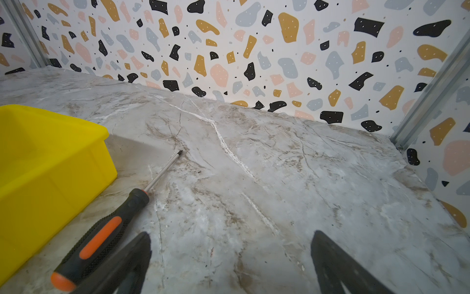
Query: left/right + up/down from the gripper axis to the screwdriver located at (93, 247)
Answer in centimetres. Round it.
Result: left: 13 centimetres / down: 6 centimetres
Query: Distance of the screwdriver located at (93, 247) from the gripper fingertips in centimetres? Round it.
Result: about 14 centimetres
